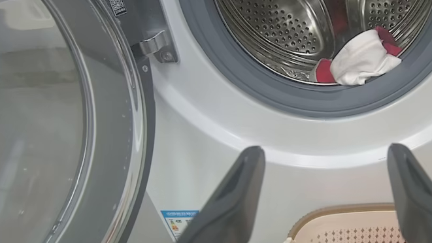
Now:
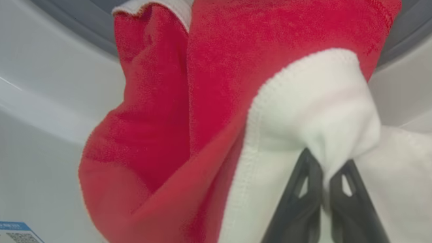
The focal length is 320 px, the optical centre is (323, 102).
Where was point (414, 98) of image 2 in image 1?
[431, 111]
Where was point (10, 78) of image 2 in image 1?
[212, 117]
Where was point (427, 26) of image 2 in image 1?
[429, 67]
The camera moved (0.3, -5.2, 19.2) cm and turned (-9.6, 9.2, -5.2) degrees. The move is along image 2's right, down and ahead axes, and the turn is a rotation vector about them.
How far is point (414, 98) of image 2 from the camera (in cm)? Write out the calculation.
Same point in image 1: (431, 111)
Lens distortion: small
Without the rotation = (431, 111) rotated by (9.6, -9.2, 5.2) degrees = (378, 65)
Shift in x = 378 - 414 = -36 px
Pixels from centre = 378 - 323 = 55 px
Depth = (focal length * move right - pixels from centre * move ahead) / shift = (320 * 0.3 - 55 * 19.2) / (-36) = (96 - 1056) / (-36) = -960 / (-36) = 26.7 cm
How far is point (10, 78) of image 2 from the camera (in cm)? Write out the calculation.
Same point in image 1: (212, 117)
Lens distortion: too large to triangulate
Depth by eye ~ 22.3 cm
